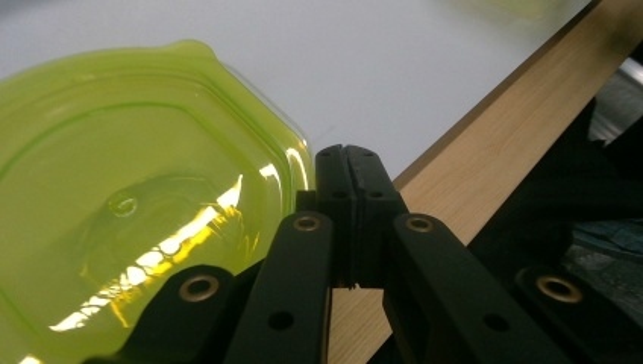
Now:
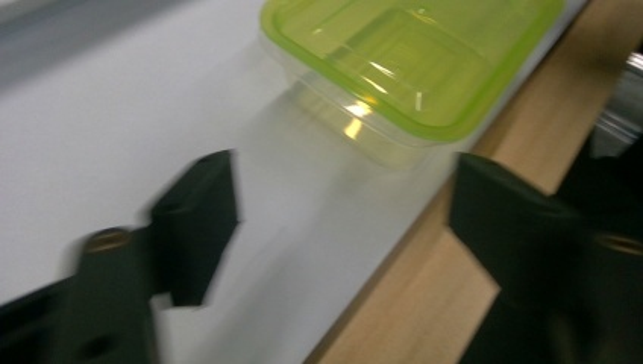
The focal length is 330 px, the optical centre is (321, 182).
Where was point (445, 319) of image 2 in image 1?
[452, 224]
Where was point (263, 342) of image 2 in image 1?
hidden
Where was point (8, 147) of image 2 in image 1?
[101, 29]
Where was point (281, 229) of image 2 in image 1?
[329, 129]
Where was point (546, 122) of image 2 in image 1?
[555, 89]
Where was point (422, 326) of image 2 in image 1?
hidden
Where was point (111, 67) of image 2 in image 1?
out of view
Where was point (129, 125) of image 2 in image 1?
[203, 28]
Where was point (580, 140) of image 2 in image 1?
[581, 108]
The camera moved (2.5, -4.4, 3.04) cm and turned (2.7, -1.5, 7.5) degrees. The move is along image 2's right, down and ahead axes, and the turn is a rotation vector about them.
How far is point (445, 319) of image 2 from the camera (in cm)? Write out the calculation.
Same point in image 1: (452, 224)
Lens distortion: small
With the camera's turn undone = (452, 224) rotated by (-2.7, 1.5, -7.5) degrees = (468, 222)
Disparity in y = 222 − 319 = -97 px
Pixels from centre = 222 − 182 = 40 px
Depth = (focal length × move down − pixels from centre × move ahead) / disparity = (330 × (-4.4) − 40 × 3.04) / (-97) = (-1452 − 121.6) / (-97) = -1573.6 / (-97) = 16.2 cm
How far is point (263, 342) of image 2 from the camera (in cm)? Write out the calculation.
Same point in image 1: hidden, so can't triangulate
Depth by eye ≈ 13.3 cm
